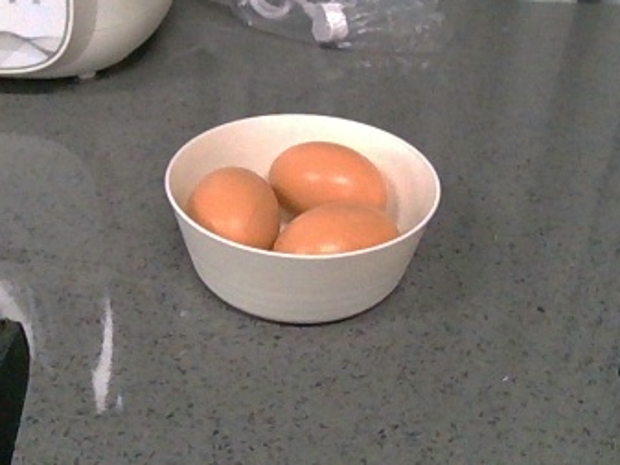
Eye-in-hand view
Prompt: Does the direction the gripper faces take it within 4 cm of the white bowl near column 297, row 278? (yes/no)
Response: No.

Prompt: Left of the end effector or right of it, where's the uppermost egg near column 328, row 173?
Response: I'm going with right.

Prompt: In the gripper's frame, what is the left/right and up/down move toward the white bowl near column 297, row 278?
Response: Go 0.3 in right and 4.2 in down.

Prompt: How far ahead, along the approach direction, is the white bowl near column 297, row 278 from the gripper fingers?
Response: Approx. 5.9 in.

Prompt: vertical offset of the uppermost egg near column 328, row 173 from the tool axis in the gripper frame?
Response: It's 4.0 in down in the gripper's frame.

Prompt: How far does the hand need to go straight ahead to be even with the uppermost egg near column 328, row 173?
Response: Looks like 8.7 in.

